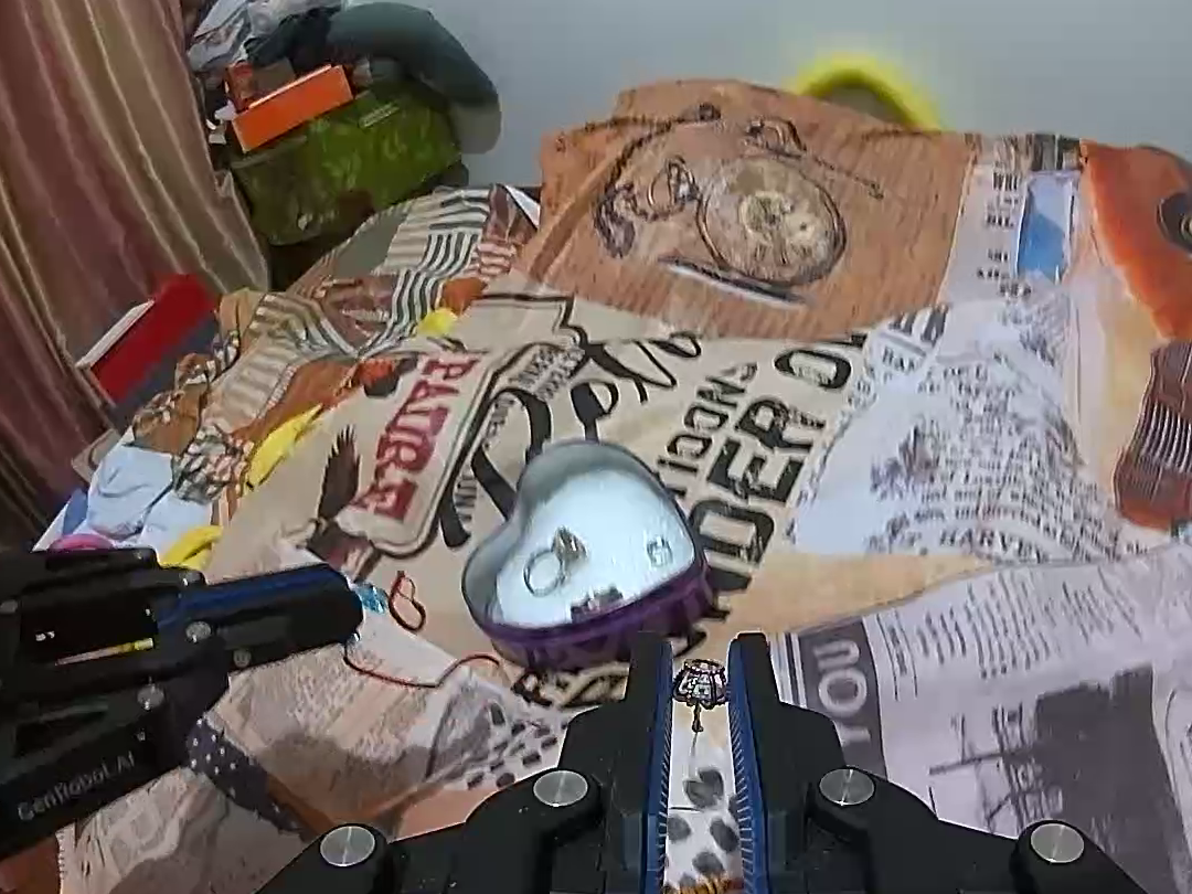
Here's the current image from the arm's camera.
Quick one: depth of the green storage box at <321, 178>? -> ~127.7cm
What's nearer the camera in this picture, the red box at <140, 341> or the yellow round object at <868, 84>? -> the red box
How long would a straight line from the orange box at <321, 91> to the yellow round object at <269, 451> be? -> ~116.7cm
